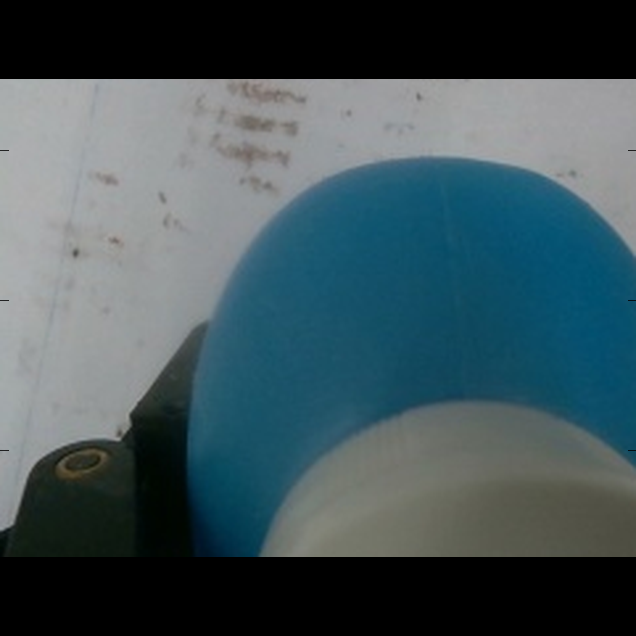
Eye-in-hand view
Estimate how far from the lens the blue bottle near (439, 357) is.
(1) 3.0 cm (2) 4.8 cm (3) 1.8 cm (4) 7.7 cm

(4) 7.7 cm

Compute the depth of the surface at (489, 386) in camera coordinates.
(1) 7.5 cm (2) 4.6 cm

(1) 7.5 cm

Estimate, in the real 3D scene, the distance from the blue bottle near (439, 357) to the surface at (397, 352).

0.6 cm.

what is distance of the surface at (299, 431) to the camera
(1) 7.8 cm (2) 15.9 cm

(1) 7.8 cm

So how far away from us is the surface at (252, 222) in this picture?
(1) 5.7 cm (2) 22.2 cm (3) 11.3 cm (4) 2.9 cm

(2) 22.2 cm

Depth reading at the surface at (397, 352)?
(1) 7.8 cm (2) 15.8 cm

(1) 7.8 cm

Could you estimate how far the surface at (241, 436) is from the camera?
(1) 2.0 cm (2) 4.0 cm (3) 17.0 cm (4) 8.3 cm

(4) 8.3 cm

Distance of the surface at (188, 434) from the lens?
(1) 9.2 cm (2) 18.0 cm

(1) 9.2 cm

